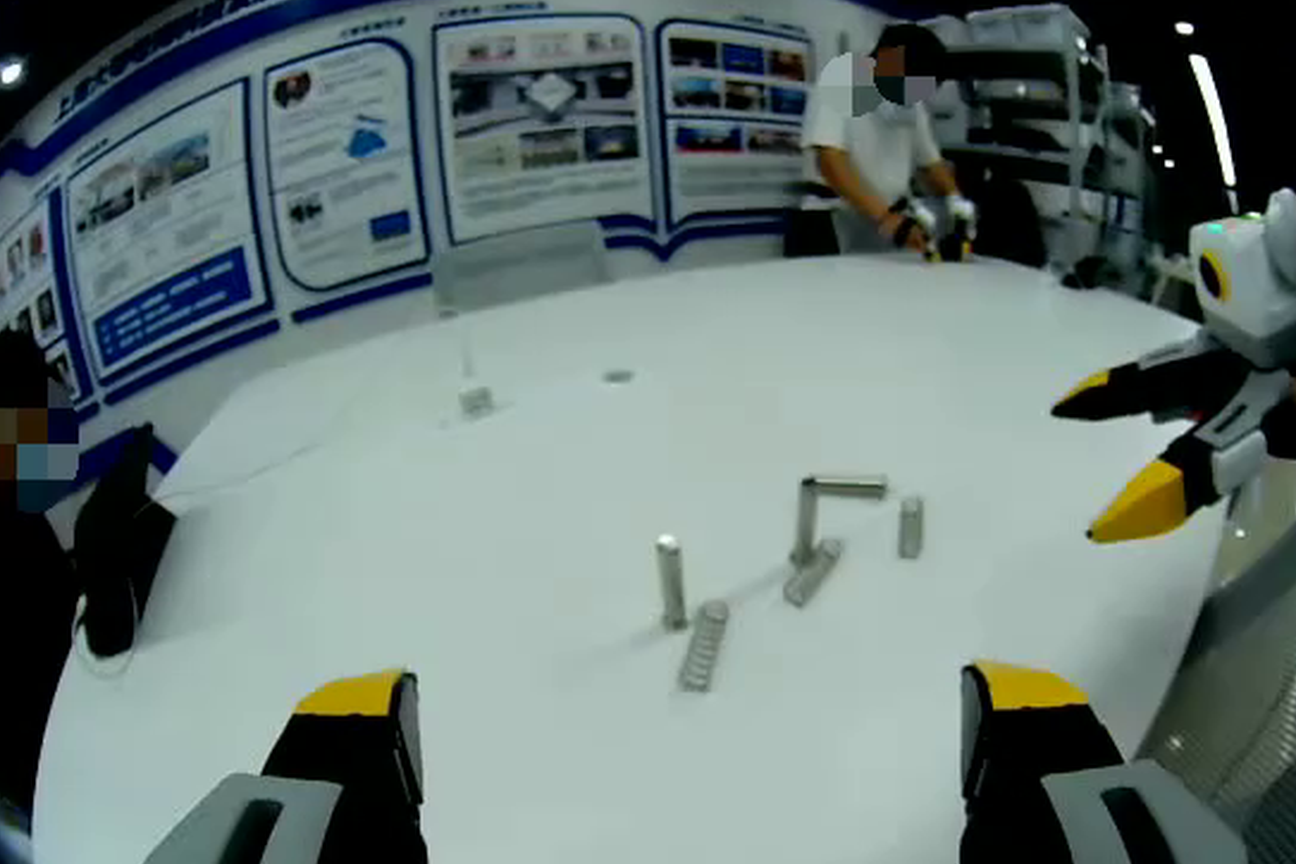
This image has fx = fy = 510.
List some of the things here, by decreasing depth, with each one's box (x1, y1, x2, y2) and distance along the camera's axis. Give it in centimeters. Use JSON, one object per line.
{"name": "wall poster", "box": [656, 21, 816, 227], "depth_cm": 215.3}
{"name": "wall poster", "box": [434, 14, 654, 241], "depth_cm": 184.7}
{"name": "wall poster", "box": [265, 38, 427, 291], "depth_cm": 147.2}
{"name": "gray chair", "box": [432, 222, 611, 317], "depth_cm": 112.7}
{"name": "silver metal pin", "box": [809, 475, 888, 501], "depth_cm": 36.6}
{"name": "silver metal pin", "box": [897, 496, 924, 558], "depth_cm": 30.4}
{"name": "silver metal pin", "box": [790, 477, 819, 568], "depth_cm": 28.0}
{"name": "silver metal pin", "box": [783, 539, 843, 609], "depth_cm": 27.9}
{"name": "silver metal pin", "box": [656, 535, 687, 632], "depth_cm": 23.9}

